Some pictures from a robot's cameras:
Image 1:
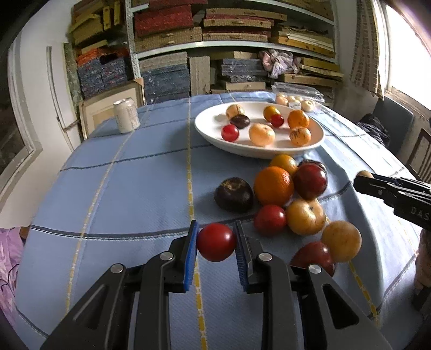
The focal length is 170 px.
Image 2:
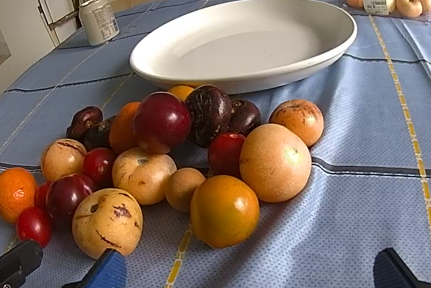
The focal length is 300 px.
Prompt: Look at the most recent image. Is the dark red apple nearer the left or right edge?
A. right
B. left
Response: B.

